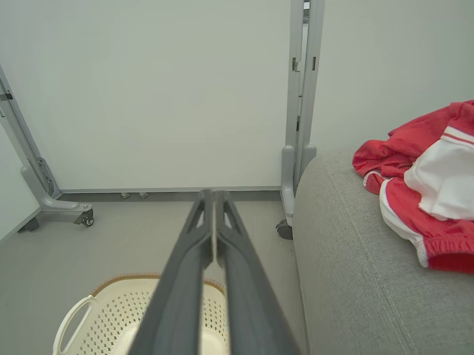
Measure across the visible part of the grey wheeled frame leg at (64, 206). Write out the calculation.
Actual size ≈ 27.9 cm
Endpoints: (26, 183), (92, 222)
Size in pixels = √((92 - 26)² + (222 - 183)²) = 77 px
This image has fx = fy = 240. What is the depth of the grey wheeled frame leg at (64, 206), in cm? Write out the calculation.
Distance from the camera = focal length · actual size / size in pixels = 240 · 27.9 / 77 = 87.0 cm
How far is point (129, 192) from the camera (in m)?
1.001
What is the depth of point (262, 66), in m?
0.696
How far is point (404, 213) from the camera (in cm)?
26.1
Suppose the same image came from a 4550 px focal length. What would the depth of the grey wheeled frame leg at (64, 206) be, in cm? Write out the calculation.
Distance from the camera = focal length · actual size / size in pixels = 4550 · 27.9 / 77 = 1648.6 cm
